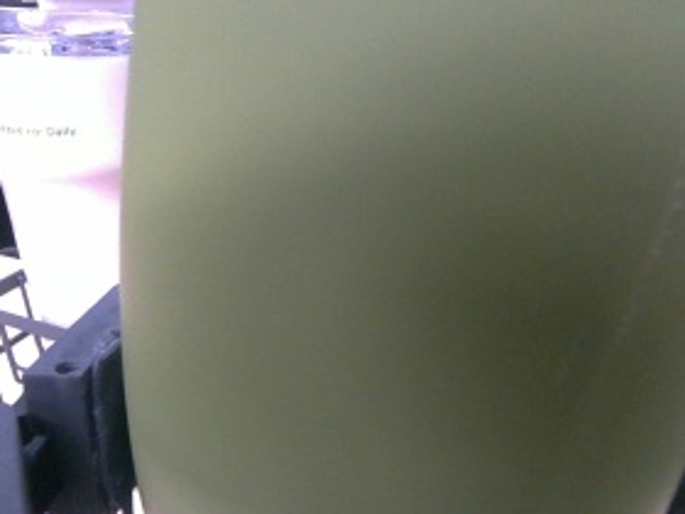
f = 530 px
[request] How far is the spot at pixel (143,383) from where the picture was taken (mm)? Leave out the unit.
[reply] 63
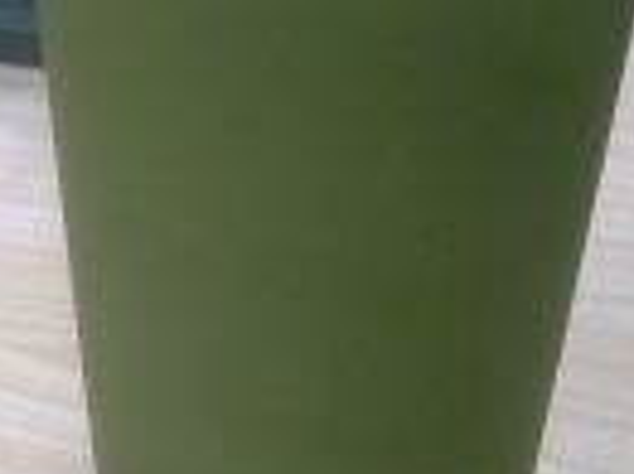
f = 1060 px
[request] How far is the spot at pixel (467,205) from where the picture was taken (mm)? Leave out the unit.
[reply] 115
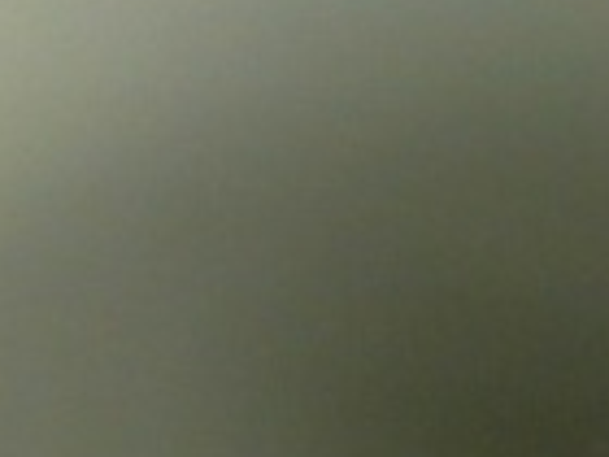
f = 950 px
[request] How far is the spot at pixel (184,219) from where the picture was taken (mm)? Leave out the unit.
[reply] 47
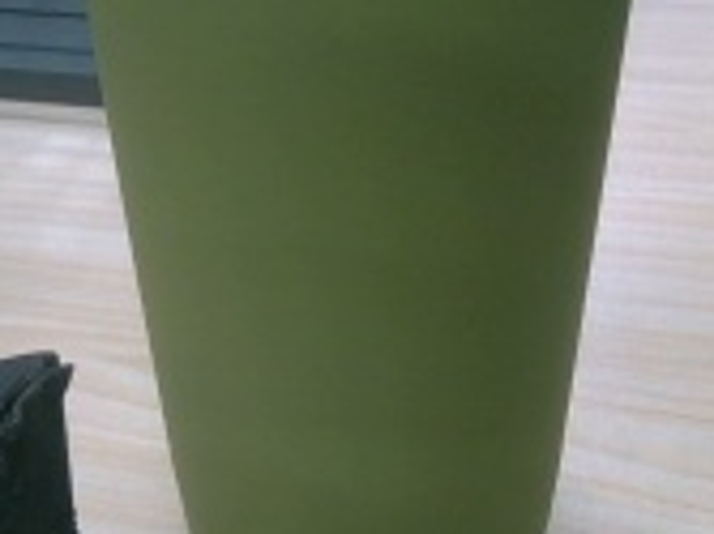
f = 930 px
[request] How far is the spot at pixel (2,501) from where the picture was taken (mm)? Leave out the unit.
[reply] 77
